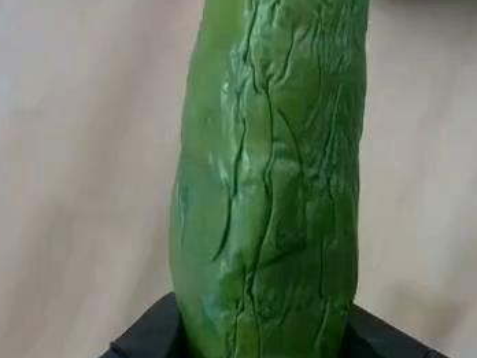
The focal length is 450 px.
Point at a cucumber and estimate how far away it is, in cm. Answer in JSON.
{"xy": [266, 187], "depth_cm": 7.1}
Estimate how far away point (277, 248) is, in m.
0.072
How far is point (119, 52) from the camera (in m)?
0.163
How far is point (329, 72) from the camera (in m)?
0.073
